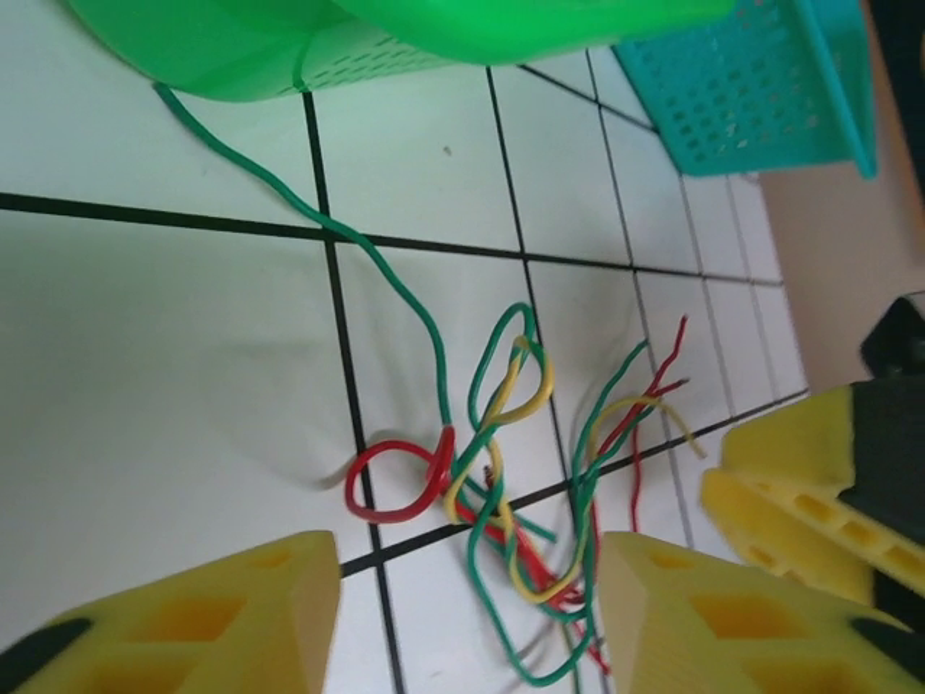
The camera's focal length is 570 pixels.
**In this picture, the green basket at x=217, y=49 is left of the gripper or right? Use a full sentence.**
Compared with the jaws, the green basket at x=217, y=49 is off to the left.

**What's the approach-axis offset to the teal basket at x=759, y=90 from the fingertips? A rough figure will do. Use a full sentence.**
Along the gripper's pointing direction, the teal basket at x=759, y=90 lies ahead of the fingertips by 29 cm.

**Identify whether the teal basket at x=759, y=90 is left or right of the gripper in the image. Use a full sentence.**
With respect to the fingers, the teal basket at x=759, y=90 is located on the right.

**How deep is the green basket at x=217, y=49 relative to the fingertips, in the gripper's pointing direction? A rough figure will do. Use a full sentence.**
Along the tool axis, the green basket at x=217, y=49 sits beyond the tool tip by 8 cm.

**My hand camera: how far up or down to the teal basket at x=759, y=90 from my aim? A rough figure will do. Use a full sentence.**
According to the wrist camera, the teal basket at x=759, y=90 sits relative to the claw's center line at 6 cm up.

